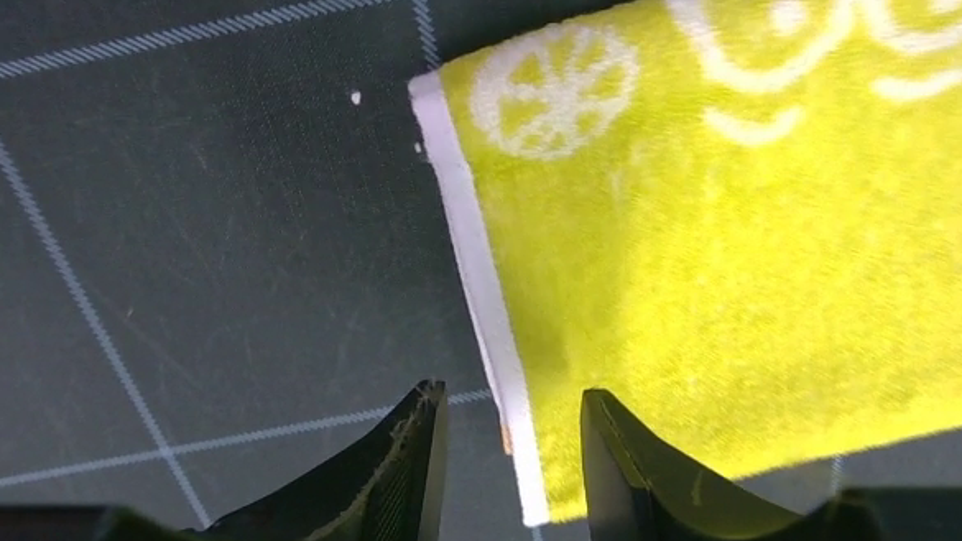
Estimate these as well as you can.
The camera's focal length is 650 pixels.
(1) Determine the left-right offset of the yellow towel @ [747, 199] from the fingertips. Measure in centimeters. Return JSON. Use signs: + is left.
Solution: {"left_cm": -5.5}
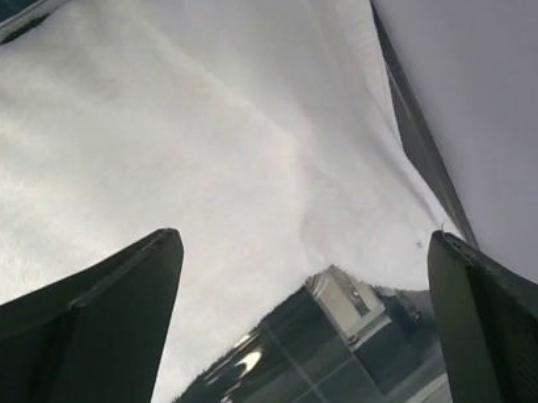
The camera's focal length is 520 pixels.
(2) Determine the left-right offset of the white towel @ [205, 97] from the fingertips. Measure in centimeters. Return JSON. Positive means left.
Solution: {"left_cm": 4.4}
